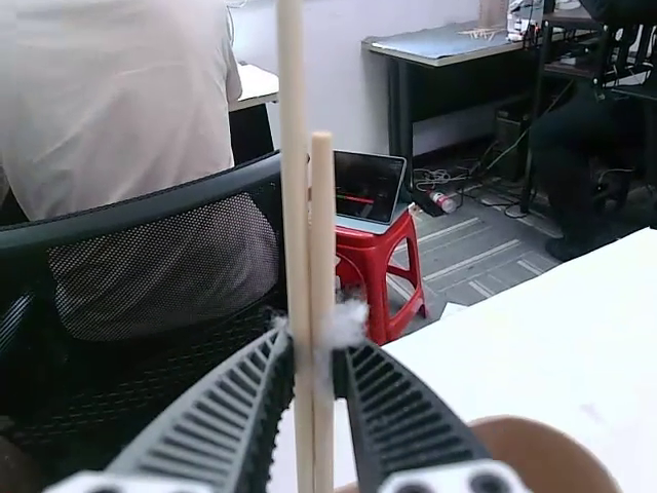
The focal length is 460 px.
- Report the point-to-point distance between the spot at (440, 54) and the spot at (610, 439). Use m.
- 1.74 metres
- Tell me the distance from the viewpoint to the spot at (610, 439). Use m.
- 0.37 metres
- Is the spot at (340, 26) out past 3 metres from the camera?
- nope
- Along the camera's optical axis, how much farther is the spot at (450, 146) than the spot at (440, 54) in m?
- 0.81 metres
